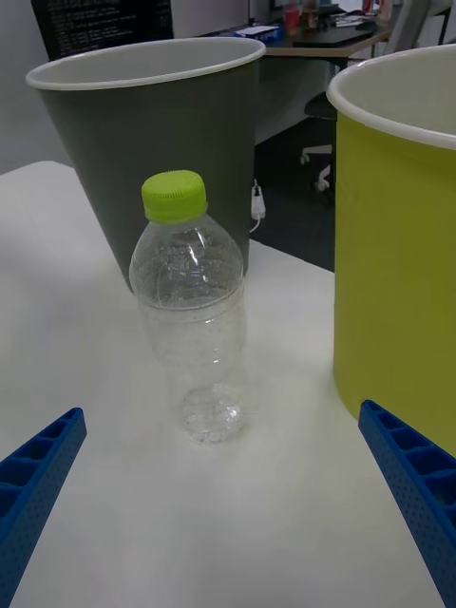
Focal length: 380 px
**The yellow-green cap seen at 171,197: how wide in mm?**
30 millimetres

**Tell me if the bottle seen at 187,283 would slide into a 90 millimetres opening without touching the sides. Return a boolean.**
true

